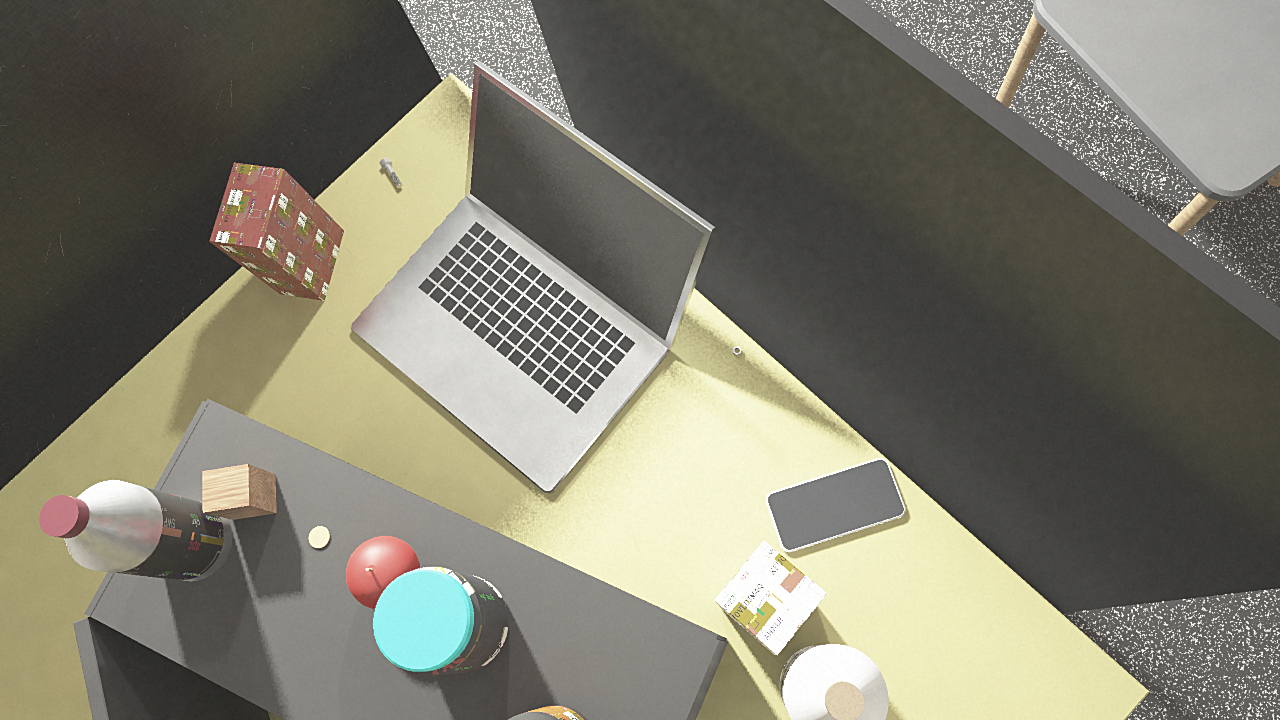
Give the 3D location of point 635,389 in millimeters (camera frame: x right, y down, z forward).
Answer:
(-5, 35, 1206)

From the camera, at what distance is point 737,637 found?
3.699 ft

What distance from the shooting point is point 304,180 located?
4.707 ft

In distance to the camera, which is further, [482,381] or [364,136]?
[364,136]

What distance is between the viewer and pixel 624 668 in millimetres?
843

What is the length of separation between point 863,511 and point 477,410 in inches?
18.35

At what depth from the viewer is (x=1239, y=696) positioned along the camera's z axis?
5.557 ft

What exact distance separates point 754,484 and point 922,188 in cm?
39.8

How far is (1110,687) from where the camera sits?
1.073 meters

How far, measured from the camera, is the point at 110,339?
1.364 meters

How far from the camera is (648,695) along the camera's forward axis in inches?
32.89

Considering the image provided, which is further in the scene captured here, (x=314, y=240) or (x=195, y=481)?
(x=314, y=240)

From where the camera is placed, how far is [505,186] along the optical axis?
123.3 centimetres

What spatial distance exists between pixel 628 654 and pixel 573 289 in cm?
52.7

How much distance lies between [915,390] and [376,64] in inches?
34.19

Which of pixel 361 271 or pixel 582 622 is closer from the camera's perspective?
pixel 582 622

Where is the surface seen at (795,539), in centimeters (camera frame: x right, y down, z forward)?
(17.5, 20.2, 114.2)
